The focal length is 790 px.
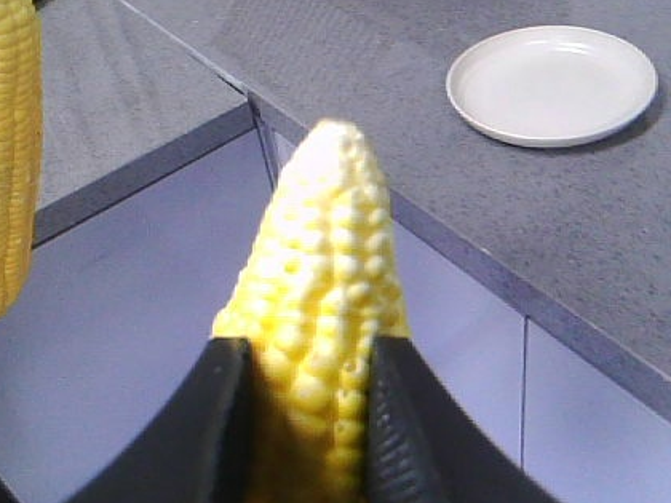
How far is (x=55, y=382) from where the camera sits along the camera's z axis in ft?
3.267

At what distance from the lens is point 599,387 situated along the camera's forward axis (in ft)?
2.192

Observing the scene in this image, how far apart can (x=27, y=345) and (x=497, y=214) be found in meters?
0.572

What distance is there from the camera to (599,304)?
0.626 meters

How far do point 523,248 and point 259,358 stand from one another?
23.37 inches

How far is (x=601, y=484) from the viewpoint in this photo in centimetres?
74.7

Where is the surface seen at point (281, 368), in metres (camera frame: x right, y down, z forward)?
(-0.007, 0.016, 0.107)

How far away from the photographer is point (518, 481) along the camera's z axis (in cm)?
8.0

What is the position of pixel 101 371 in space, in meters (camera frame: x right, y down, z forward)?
(-0.304, 0.156, 1.035)

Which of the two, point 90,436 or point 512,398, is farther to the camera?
point 90,436

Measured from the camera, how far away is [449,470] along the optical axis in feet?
0.264

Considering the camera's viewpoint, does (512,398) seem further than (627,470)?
Yes

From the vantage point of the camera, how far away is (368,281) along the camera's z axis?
0.115 m

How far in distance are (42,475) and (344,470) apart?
3.650ft

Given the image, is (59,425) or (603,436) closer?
(603,436)

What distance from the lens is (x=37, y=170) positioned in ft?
0.854

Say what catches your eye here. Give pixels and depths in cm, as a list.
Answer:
- white plate (553, 83): 82.5 cm

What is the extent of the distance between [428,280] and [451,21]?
34.0 centimetres
